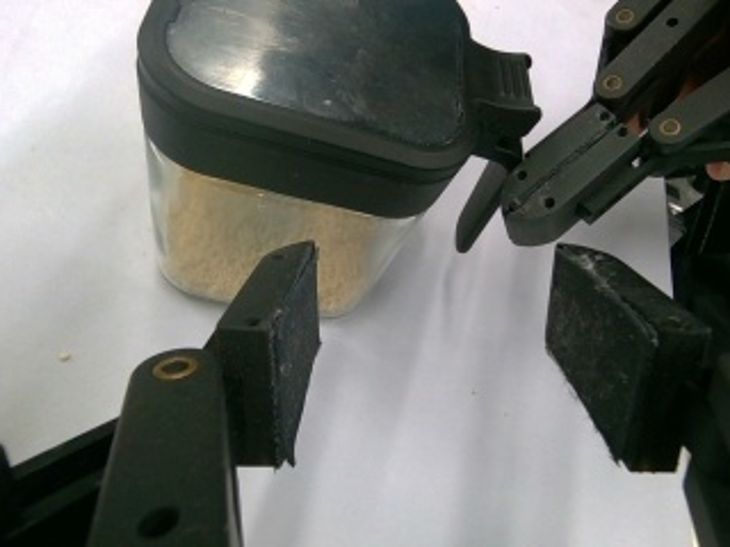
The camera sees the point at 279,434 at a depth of 7.7 centimetres.
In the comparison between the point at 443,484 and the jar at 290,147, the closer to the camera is the jar at 290,147.
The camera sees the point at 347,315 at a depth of 18.1 centimetres.
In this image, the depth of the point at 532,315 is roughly 20.6 centimetres.
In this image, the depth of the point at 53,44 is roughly 19.9 centimetres.
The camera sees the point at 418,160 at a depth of 10.5 centimetres.
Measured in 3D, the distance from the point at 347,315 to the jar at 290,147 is 8.9 centimetres.
